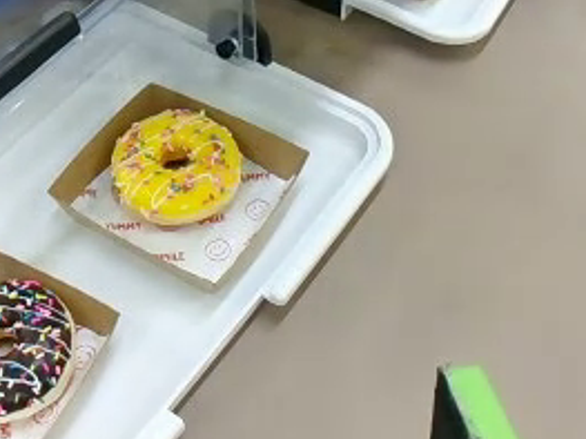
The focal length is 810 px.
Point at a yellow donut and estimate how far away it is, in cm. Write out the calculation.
Pixel: (177, 166)
Edge pixels: (112, 167), (241, 167)
Size in pixels = 241 - 112 = 129 px
True size ≈ 9.2 cm
Distance = focal length * true size / size in pixels = 810 * 9.2 / 129 = 57.8 cm
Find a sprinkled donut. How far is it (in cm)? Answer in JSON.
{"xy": [3, 342], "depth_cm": 47.6}
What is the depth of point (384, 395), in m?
0.489
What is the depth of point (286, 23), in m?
0.709
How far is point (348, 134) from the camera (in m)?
0.603
